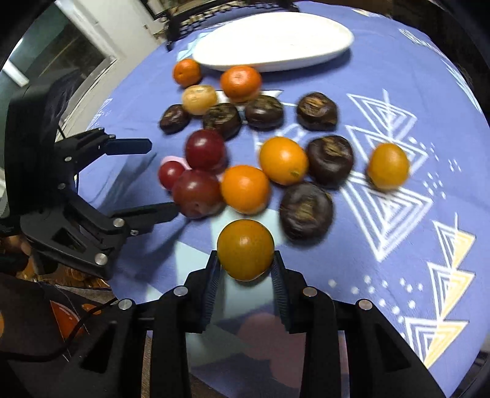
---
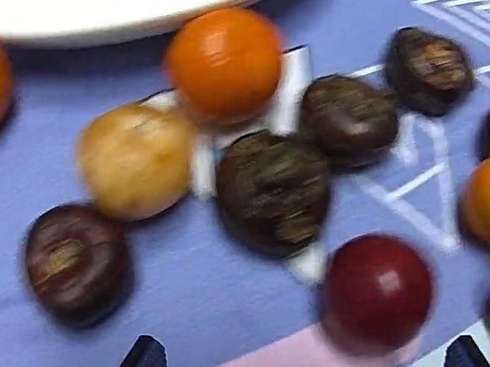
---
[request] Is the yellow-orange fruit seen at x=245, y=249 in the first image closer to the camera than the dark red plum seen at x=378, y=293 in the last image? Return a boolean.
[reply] True
